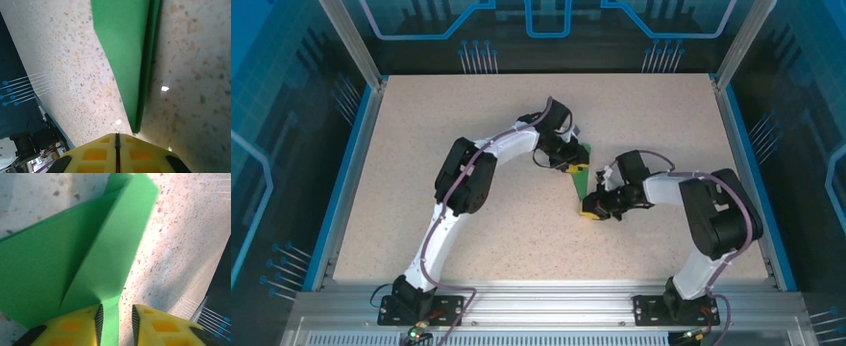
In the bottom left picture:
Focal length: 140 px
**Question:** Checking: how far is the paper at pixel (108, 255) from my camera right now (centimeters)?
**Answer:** 7.5 centimeters

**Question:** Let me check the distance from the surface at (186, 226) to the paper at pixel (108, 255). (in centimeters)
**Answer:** 11.3 centimeters

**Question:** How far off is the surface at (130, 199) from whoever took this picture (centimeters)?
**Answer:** 7.2 centimeters

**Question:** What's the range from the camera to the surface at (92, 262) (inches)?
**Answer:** 2.8 inches

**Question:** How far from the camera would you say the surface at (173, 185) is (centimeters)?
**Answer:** 10.3 centimeters

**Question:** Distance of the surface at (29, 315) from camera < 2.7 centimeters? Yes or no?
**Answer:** no

